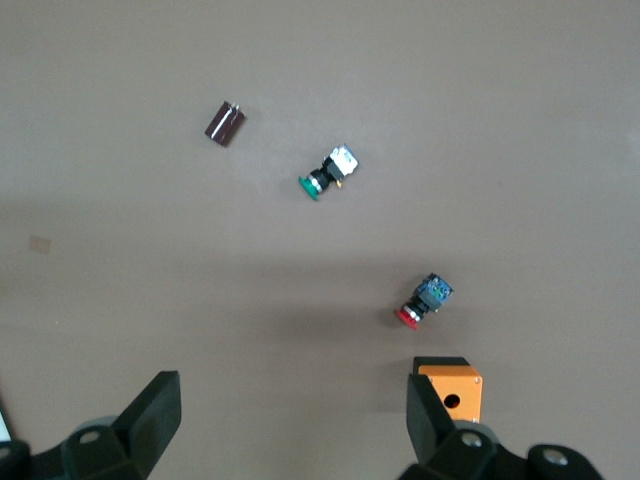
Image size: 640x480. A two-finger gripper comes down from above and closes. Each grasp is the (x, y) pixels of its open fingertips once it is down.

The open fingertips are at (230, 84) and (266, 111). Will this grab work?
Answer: No

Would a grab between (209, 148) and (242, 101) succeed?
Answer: Yes

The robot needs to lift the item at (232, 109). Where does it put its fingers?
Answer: [[211, 114], [242, 136]]

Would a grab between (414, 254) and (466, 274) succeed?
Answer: No

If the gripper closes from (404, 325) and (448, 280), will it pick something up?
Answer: Yes

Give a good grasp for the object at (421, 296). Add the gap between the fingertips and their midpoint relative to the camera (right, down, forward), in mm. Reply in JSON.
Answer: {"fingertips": [[399, 289], [450, 309]], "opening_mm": 79, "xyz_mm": [145, 83, 548]}

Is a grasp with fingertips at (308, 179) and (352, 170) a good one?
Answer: No

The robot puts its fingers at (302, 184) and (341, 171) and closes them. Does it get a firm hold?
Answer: No

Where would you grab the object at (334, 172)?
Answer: [[316, 157], [344, 192]]

